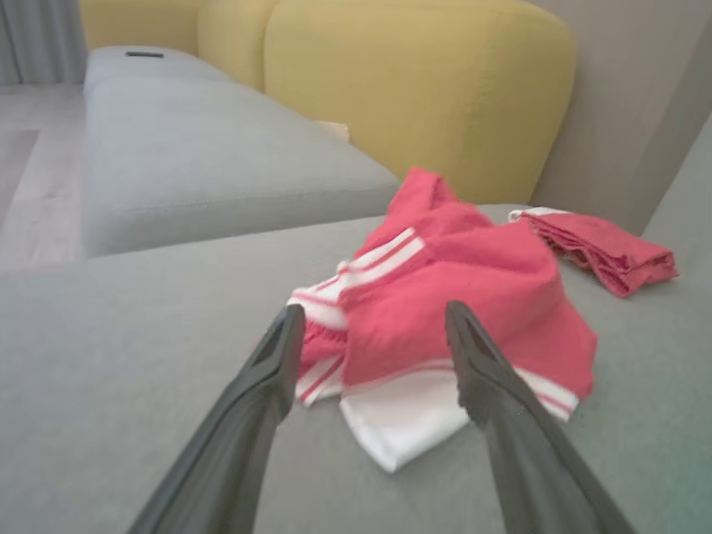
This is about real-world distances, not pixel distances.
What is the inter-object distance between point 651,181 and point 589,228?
20.98 inches

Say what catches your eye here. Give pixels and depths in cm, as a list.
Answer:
- yellow backrest (418,90): 73.4 cm

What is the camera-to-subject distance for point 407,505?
0.17 meters

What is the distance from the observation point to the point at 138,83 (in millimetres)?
1104

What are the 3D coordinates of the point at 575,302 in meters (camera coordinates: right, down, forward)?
(0.218, 0.035, 0.345)

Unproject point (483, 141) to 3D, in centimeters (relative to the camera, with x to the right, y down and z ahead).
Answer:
(24.0, -23.8, 68.1)

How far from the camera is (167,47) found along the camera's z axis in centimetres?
230.4

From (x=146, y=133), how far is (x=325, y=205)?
0.39 metres

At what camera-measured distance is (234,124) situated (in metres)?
0.83

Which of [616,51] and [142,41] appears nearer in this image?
[616,51]

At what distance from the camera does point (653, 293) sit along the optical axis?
392 mm

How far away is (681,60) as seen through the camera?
59.7cm

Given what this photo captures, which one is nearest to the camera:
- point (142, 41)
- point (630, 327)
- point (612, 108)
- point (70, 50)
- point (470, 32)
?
point (630, 327)

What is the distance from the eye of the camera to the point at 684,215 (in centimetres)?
83.2

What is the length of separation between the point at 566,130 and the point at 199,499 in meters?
0.95

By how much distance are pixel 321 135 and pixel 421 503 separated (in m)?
0.83

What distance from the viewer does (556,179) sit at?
2.716ft

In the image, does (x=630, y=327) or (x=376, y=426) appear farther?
(x=630, y=327)
